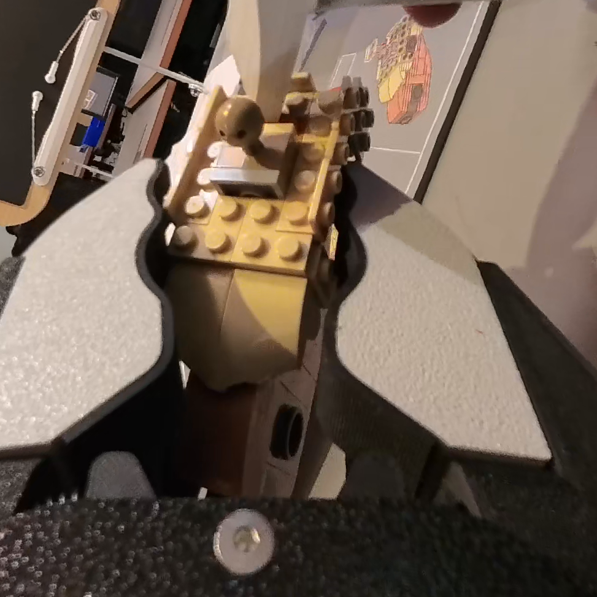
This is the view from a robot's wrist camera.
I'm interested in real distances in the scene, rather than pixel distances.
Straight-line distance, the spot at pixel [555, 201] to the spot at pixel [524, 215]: 0.01 m.
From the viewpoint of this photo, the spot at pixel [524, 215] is 0.18 m away.
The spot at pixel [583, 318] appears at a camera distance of 0.15 m.
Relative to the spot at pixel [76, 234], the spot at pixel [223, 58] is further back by 0.50 m.
